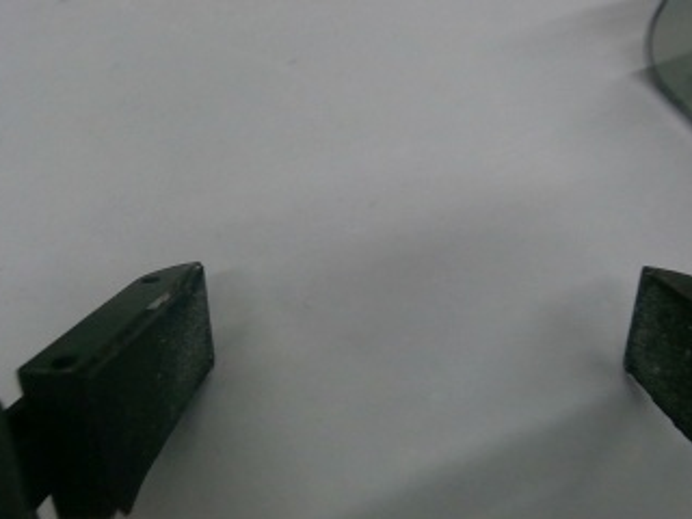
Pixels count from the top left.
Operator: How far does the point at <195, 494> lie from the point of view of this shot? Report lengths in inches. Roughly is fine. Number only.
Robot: 4
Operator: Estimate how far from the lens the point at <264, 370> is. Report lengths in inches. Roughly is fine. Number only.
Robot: 4
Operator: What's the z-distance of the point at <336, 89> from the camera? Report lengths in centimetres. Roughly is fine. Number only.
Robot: 14
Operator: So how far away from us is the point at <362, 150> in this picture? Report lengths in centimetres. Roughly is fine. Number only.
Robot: 13
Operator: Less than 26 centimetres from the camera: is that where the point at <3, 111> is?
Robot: yep
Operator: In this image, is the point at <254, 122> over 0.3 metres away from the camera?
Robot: nope
